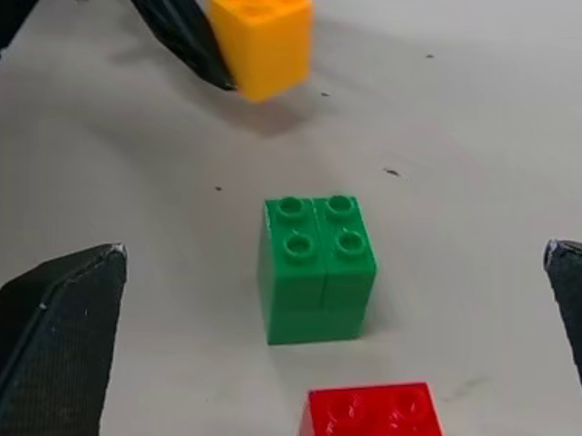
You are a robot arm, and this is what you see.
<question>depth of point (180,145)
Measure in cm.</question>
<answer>25.3 cm.</answer>
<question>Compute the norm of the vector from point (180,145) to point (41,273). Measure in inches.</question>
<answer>7.0 in.</answer>
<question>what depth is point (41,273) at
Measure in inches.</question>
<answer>3.2 in.</answer>
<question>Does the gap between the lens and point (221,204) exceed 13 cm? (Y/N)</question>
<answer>Y.</answer>
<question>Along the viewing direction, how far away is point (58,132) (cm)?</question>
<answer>25.1 cm.</answer>
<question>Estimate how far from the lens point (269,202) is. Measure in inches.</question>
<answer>7.6 in.</answer>
